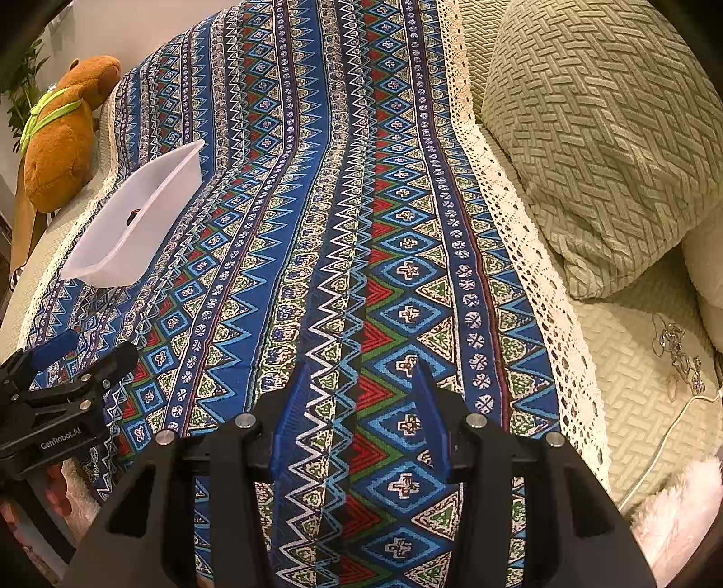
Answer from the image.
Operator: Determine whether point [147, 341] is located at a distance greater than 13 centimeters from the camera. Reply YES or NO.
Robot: YES
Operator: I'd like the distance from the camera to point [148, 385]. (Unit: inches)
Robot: 7.0 inches
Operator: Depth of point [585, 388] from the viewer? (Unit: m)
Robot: 0.121 meters
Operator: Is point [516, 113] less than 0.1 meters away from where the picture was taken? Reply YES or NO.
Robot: NO
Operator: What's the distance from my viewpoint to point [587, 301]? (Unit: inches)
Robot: 6.2 inches
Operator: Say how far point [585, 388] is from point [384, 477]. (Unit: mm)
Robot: 132 millimeters
